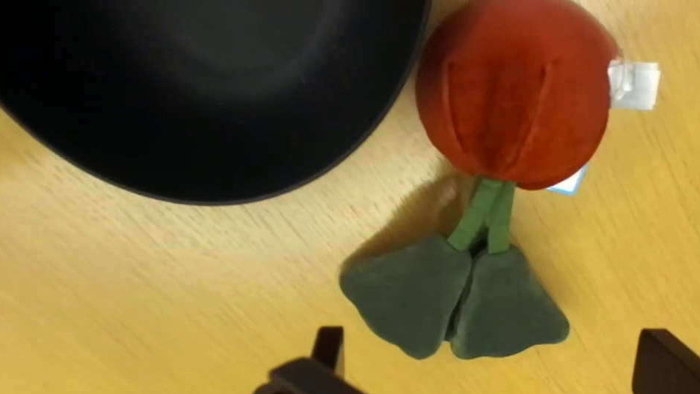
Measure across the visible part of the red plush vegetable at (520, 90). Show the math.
True size ≈ 7.8 cm
Edge pixels: (418, 76), (610, 103)
Size in pixels = √((610 - 418)² + (103 - 76)²) = 194 px
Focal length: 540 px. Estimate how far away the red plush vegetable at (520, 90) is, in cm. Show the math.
Depth = focal length × true size / size in pixels = 540 × 7.8 / 194 = 21.7 cm
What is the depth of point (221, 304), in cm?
32.5
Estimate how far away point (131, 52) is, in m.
0.250
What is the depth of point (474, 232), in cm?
26.0
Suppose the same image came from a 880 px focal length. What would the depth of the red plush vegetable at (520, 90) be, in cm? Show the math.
Depth = focal length × true size / size in pixels = 880 × 7.8 / 194 = 35.4 cm
